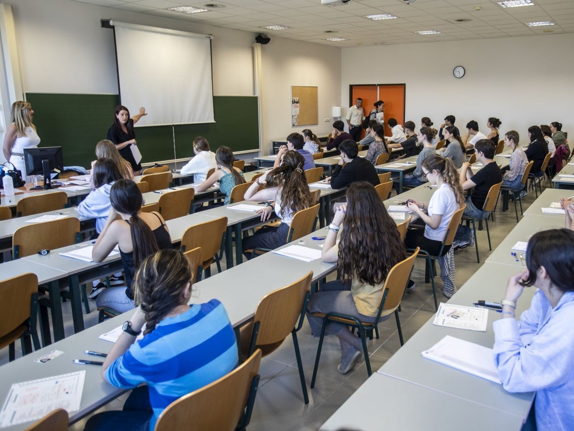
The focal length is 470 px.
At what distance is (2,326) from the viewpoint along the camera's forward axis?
242 centimetres

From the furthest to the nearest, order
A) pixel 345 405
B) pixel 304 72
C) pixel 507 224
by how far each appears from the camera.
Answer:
pixel 304 72
pixel 507 224
pixel 345 405

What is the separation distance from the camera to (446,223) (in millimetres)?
3922

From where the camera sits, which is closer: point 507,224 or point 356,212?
point 356,212

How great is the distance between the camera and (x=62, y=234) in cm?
370

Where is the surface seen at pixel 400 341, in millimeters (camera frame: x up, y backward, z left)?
(-878, -3242, -785)

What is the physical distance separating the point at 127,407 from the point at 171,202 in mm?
3053

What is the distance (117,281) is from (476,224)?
486 centimetres

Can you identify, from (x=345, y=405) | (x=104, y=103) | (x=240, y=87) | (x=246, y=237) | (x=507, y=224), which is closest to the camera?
(x=345, y=405)

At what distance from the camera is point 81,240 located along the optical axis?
3955 millimetres

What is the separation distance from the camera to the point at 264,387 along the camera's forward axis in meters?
2.80

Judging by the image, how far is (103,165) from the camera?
3827 millimetres

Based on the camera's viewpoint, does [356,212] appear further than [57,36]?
No

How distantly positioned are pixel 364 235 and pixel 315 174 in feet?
13.0

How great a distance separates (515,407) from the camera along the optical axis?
4.89 ft

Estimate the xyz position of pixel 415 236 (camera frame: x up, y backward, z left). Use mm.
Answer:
(-185, -4064, -1119)

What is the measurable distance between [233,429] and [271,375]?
125 cm

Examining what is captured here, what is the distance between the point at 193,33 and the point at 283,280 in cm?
748

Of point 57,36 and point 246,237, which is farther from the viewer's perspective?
point 57,36

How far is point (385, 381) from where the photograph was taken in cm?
164

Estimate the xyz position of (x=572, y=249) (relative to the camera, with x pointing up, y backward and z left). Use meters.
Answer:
(-0.11, -1.46, -0.90)

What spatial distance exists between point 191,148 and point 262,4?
316cm

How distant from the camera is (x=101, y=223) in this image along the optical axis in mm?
4064
